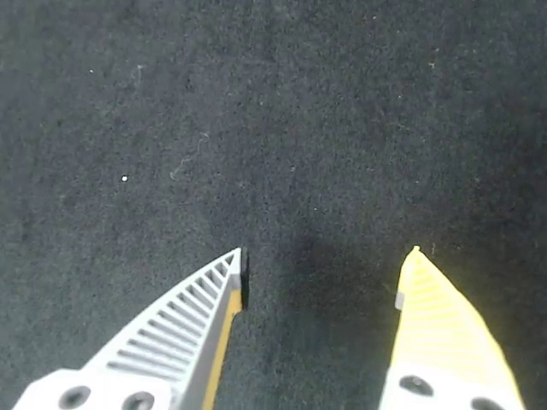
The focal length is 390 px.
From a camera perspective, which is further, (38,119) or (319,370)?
(38,119)

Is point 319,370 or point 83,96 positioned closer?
point 319,370

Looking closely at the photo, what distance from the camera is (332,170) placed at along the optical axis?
15.3 centimetres

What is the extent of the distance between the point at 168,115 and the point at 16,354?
0.370 ft

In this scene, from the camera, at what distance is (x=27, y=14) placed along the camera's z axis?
0.171 metres

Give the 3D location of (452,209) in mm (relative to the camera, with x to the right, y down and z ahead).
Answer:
(69, 2, 148)

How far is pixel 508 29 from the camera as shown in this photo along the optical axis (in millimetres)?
159

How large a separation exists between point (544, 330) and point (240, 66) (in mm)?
154

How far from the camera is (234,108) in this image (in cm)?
15.8

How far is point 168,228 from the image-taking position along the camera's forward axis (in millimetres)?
154

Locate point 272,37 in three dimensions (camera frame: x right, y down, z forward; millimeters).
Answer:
(0, -70, 161)

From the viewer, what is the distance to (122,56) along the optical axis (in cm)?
16.5

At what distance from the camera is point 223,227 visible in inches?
6.02

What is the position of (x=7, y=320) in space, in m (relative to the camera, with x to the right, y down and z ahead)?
(-0.107, 0.047, 0.155)

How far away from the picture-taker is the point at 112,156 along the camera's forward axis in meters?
0.160

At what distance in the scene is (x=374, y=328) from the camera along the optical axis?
144 mm

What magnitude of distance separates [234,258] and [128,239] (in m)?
0.059

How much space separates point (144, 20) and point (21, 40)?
56mm

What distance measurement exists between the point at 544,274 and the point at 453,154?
0.055 m
